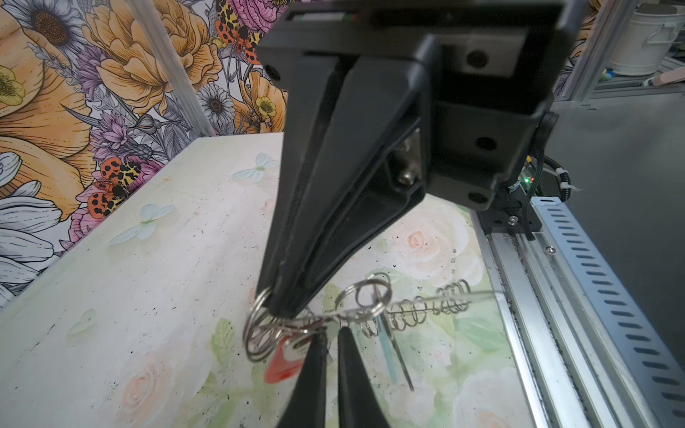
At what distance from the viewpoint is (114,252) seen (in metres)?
0.430

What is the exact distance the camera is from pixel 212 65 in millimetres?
680

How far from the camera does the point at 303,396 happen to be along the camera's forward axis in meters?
0.064

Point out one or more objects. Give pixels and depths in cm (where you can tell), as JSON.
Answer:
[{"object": "keyring", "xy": [418, 309]}, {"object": "table", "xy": [129, 296], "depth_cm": 35.5}]

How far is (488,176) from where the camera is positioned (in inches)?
3.58

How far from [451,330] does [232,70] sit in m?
0.764

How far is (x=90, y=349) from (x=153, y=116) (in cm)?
56.3

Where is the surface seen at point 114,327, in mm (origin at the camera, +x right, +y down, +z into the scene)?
(-295, 153, 323)

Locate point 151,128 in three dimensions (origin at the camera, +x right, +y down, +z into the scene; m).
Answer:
(-0.493, -0.195, 0.649)

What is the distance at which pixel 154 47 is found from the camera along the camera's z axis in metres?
0.649

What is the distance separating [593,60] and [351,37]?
0.726 metres

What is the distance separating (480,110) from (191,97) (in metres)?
0.877

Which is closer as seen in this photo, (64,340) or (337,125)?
(337,125)

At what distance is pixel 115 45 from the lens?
0.561m

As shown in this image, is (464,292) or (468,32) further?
(464,292)

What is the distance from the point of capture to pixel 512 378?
0.221 meters

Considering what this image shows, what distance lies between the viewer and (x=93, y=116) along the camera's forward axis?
0.522 meters

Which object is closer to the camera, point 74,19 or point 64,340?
point 64,340
